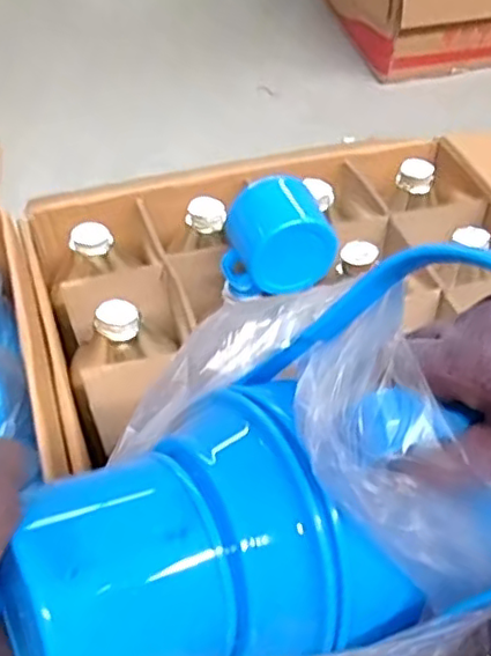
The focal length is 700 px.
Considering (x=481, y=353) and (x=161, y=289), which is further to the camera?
(x=161, y=289)

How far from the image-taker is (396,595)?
0.295 meters

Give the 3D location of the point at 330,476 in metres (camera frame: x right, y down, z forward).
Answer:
(0.035, 0.061, 0.279)

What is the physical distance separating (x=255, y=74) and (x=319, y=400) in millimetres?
1665

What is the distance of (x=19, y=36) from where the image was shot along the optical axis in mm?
1694

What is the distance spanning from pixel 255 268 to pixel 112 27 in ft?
4.140

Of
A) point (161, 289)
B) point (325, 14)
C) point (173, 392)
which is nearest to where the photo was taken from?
point (173, 392)

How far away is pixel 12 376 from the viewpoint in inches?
25.51

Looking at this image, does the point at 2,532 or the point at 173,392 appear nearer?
the point at 2,532

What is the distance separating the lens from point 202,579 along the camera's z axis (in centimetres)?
30.4

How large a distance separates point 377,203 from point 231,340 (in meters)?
0.644

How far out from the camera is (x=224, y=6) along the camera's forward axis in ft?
6.422

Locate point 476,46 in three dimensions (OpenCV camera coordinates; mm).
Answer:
(598, -711, 1862)

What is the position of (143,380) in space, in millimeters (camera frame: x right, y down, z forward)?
(-107, 58, 747)

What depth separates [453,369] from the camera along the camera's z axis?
269 millimetres

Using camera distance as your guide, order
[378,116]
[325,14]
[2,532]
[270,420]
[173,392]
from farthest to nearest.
[325,14], [378,116], [173,392], [270,420], [2,532]

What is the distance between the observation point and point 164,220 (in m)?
0.941

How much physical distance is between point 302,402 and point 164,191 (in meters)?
0.678

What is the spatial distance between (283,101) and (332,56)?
25.7 cm

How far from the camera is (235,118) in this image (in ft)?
5.748

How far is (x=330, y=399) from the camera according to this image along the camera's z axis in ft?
0.931

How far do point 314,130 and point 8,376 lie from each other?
4.236 ft

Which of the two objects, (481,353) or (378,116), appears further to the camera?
(378,116)
